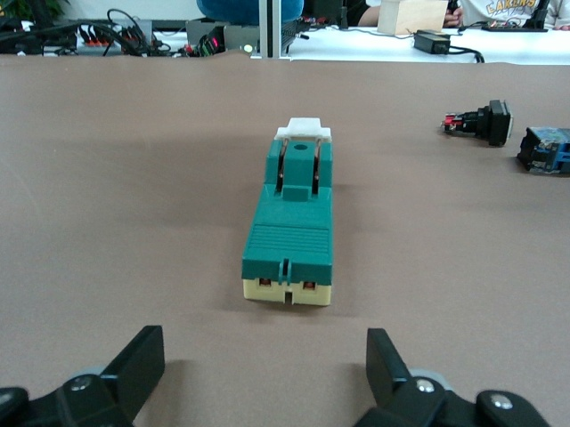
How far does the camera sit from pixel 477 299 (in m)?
0.181

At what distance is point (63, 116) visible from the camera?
409 mm

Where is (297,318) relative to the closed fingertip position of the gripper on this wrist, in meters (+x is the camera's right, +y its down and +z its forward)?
(0.015, -0.013, 0.006)

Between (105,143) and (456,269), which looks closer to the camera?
(456,269)

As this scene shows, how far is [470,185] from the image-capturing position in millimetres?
282

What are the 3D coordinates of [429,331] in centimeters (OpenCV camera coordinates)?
(6.8, 5.5, 16.4)

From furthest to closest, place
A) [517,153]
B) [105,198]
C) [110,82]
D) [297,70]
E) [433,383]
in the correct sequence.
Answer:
[297,70]
[110,82]
[517,153]
[105,198]
[433,383]

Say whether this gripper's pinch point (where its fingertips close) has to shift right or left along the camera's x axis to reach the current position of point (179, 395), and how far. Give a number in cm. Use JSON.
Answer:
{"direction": "left", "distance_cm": 3.3}

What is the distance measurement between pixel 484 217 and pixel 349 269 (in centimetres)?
11.7

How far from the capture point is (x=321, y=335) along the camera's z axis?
6.37 inches

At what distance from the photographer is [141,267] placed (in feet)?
0.651

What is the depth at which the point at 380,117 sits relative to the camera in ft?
1.363

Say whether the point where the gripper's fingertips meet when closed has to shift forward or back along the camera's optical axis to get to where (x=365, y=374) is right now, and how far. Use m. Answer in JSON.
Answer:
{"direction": "back", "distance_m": 0.018}

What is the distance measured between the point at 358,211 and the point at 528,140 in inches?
7.43

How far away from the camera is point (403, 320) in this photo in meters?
0.169

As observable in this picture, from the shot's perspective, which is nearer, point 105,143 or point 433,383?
point 433,383

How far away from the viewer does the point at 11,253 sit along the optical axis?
20.7cm

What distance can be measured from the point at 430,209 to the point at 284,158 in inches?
4.60

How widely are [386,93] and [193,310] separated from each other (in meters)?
0.441

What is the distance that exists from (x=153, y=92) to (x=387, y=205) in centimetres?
39.8

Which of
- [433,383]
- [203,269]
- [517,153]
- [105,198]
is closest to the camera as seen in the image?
[433,383]

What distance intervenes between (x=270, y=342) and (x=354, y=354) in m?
0.039

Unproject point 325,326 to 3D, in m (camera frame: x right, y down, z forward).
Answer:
(0.018, 0.053, 0.166)

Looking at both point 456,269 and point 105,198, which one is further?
point 105,198

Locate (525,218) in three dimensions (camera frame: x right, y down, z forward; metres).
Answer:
(0.168, 0.001, 0.243)

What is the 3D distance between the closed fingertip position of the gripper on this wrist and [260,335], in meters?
0.008

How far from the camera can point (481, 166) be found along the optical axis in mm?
310
